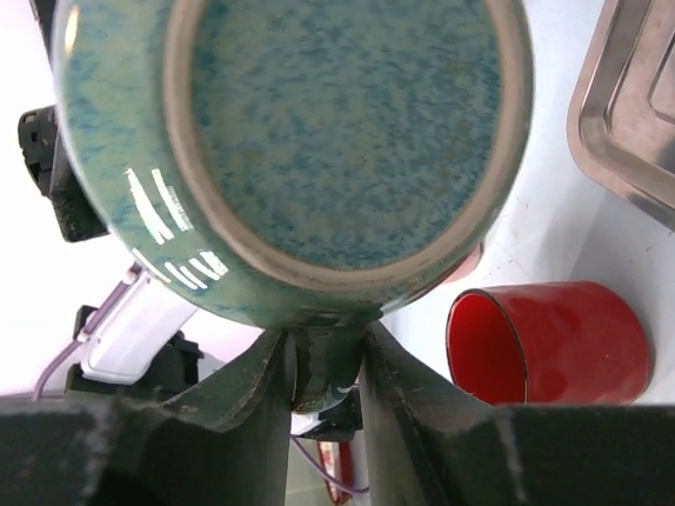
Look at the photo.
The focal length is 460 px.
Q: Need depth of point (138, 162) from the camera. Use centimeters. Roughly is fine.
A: 8 cm
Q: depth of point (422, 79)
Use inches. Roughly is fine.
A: 4 in
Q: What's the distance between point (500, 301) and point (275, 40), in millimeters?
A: 210 mm
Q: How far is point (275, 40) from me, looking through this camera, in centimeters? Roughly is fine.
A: 9 cm
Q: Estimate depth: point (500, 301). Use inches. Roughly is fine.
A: 10 in
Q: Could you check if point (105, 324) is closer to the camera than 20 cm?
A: no
